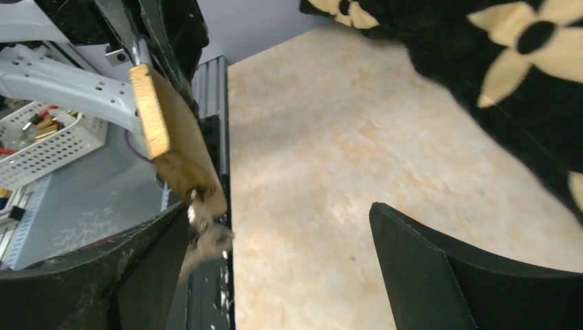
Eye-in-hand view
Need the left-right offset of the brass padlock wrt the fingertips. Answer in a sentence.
Compared with the fingertips, the brass padlock sits off to the side by 4.1 cm to the left.
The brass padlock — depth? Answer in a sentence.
The depth of the brass padlock is 11.4 cm.
